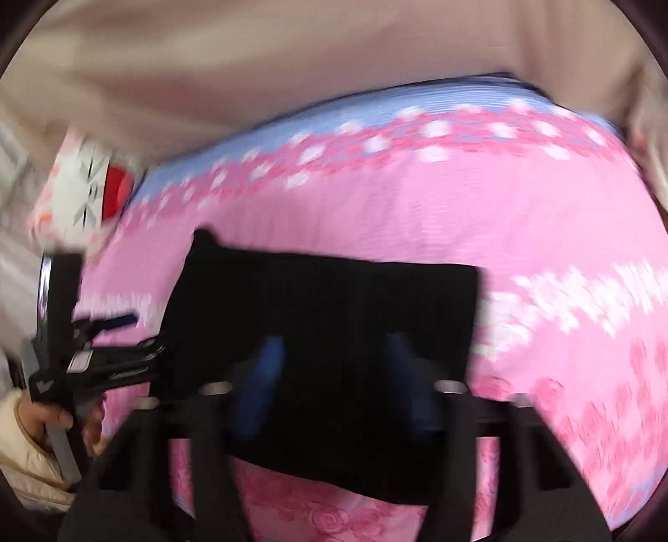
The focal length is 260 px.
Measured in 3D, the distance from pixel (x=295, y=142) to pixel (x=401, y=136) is 18.0cm.
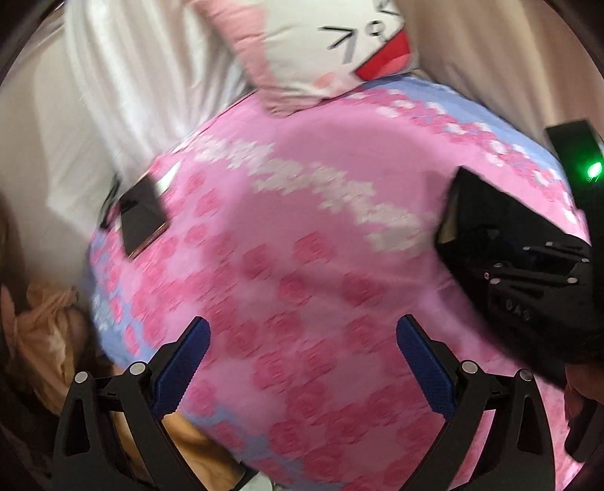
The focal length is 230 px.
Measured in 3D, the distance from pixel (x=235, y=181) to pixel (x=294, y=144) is 9.7cm.
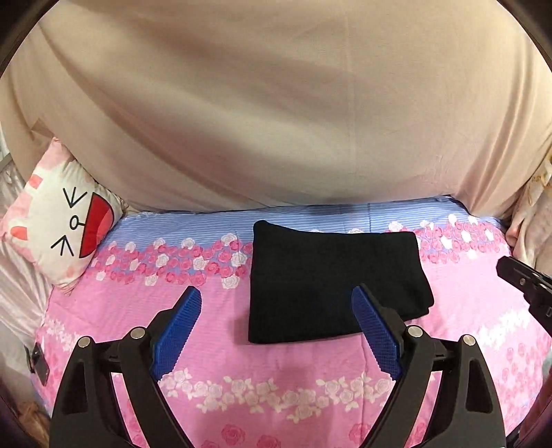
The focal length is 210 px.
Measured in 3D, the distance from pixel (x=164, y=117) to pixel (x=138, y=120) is 6.3cm.
